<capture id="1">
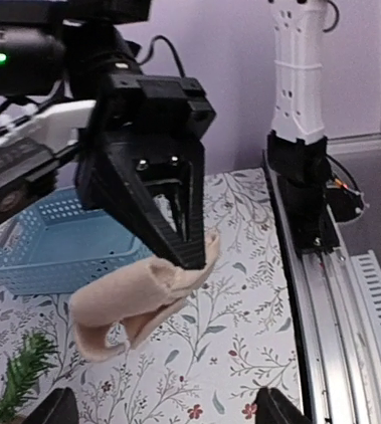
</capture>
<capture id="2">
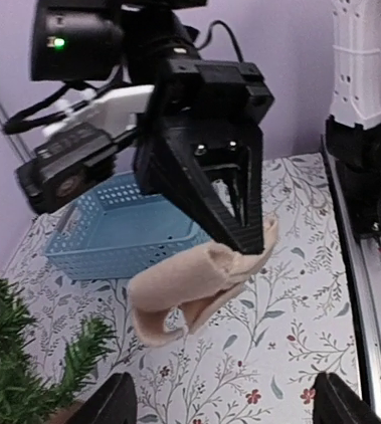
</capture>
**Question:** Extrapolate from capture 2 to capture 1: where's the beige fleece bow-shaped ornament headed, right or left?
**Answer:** Left.

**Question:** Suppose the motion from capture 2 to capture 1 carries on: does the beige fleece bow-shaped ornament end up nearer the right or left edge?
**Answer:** Left.

